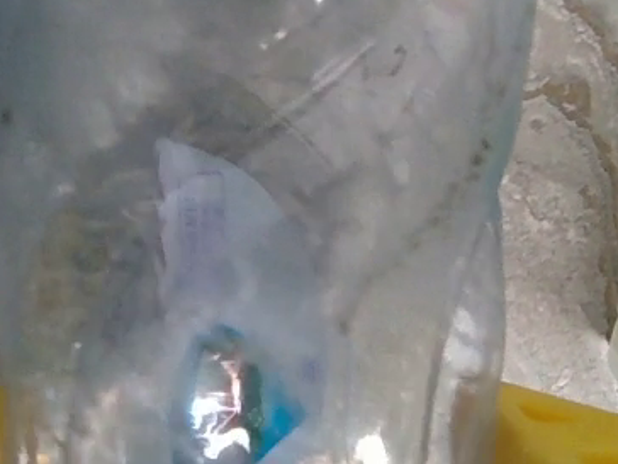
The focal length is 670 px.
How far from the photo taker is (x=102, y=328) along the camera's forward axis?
71mm

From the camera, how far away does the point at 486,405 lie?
3.36 inches

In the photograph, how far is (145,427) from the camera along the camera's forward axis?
0.07 meters

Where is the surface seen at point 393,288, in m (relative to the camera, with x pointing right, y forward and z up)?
(0.009, 0.075, -0.006)

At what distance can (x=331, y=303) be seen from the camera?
7.2 cm

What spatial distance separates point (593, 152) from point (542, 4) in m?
0.03

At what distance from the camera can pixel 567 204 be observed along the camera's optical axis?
12.6 cm

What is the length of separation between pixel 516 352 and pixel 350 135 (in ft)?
0.24

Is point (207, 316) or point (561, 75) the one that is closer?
point (207, 316)

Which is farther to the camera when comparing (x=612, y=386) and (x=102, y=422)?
(x=612, y=386)

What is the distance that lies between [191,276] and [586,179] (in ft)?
0.28

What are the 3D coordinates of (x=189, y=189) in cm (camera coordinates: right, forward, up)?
(-1.3, 6.9, 0.4)

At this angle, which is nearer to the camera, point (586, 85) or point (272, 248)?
point (272, 248)

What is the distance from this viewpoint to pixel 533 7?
11.2 cm

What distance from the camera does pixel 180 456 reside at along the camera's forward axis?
6.9 centimetres

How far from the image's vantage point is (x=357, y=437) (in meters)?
0.07

